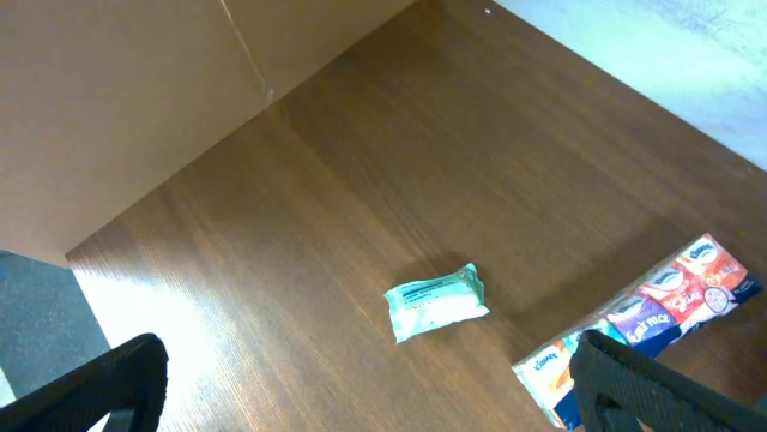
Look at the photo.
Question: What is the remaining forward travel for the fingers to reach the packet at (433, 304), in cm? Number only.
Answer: 28.1

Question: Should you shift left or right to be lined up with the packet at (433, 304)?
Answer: right

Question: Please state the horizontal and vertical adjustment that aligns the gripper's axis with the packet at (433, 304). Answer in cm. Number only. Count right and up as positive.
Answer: [5.5, -20.9]

